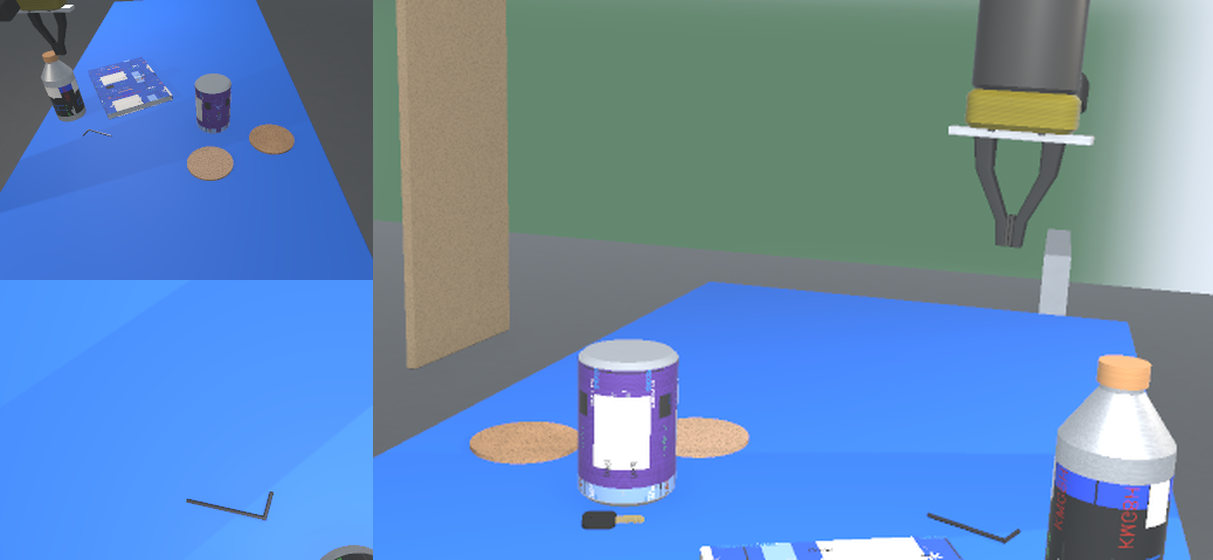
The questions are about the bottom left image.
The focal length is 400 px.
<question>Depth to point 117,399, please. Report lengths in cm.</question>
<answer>Roughly 31.1 cm from the viewpoint.</answer>
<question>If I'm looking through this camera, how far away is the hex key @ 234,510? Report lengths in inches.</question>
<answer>The camera is 12.0 in from the hex key @ 234,510.</answer>
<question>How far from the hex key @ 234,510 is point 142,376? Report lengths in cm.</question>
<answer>Looks like 12.1 cm.</answer>
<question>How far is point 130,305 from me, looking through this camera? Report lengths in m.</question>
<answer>Close to 0.302 m.</answer>
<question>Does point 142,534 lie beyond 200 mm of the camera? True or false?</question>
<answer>True</answer>
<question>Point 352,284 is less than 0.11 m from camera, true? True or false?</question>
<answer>False</answer>
